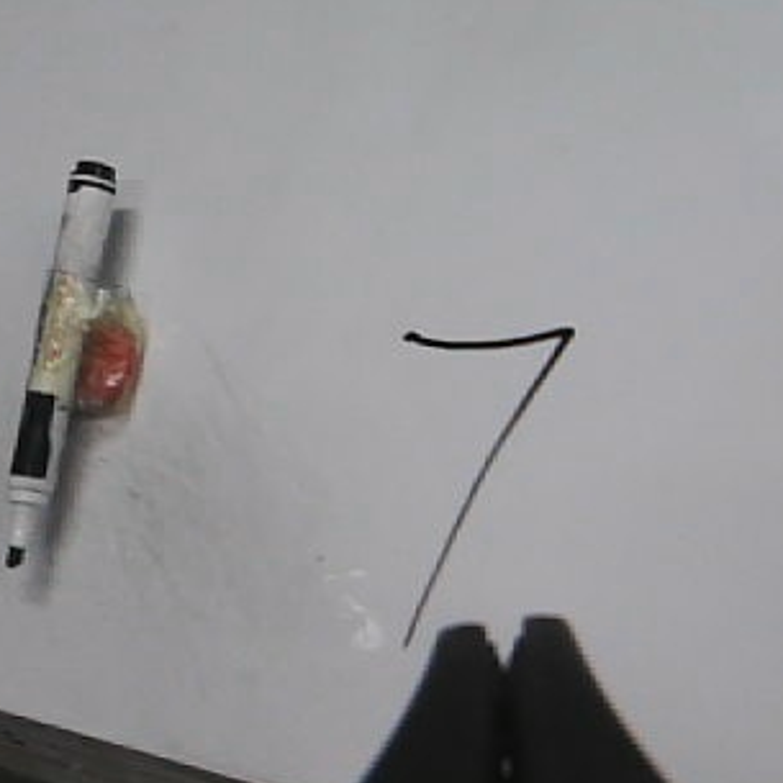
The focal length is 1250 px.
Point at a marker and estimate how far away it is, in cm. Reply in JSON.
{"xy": [73, 283], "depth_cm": 42.0}
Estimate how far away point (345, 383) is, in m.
0.398
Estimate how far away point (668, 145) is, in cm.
36.9
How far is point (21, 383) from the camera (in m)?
0.453
